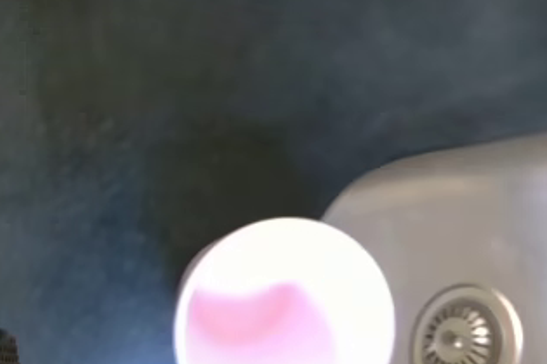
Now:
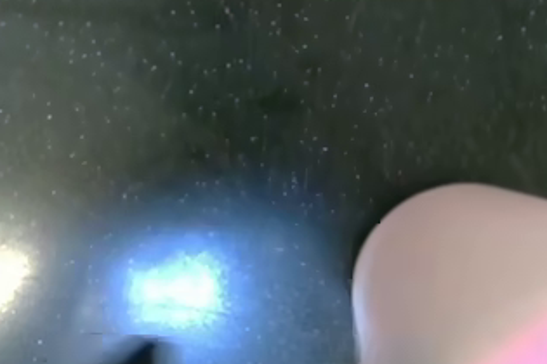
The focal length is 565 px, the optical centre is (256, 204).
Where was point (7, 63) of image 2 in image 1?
out of view
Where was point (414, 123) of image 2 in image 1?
[188, 213]
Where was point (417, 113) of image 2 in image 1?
[188, 207]
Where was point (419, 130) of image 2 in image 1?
[192, 216]
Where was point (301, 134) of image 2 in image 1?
[125, 236]
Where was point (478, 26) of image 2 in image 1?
[205, 155]
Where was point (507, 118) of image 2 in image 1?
[240, 196]
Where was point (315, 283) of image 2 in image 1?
[160, 318]
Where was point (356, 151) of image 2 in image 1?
[160, 237]
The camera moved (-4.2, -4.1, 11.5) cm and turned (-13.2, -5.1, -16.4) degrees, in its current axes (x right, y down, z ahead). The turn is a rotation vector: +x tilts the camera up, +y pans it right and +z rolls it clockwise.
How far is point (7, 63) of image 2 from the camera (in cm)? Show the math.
Match in image 1: out of view, so can't triangulate
Depth ≈ 12.6 cm
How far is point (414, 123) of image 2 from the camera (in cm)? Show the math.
Match in image 1: (188, 213)
Lens distortion: small
Without the rotation = (188, 213) rotated by (13.2, 5.1, 16.4) degrees = (256, 70)
Shift in x = 256 - 414 = -158 px
Pixels from centre = 256 - 256 = 0 px
Depth = (focal length × move right - pixels from centre × move ahead) / shift = (565 × (-4.2) - 0 × 11.5) / (-158) = (-2373 - 0) / (-158) = -2373 / (-158) = 15.0 cm
